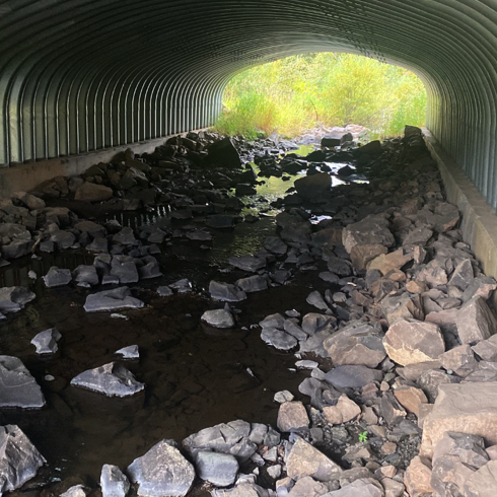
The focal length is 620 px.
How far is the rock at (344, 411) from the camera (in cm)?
433.6
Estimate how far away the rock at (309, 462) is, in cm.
370.3
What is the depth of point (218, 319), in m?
6.297
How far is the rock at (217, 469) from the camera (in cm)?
378.3
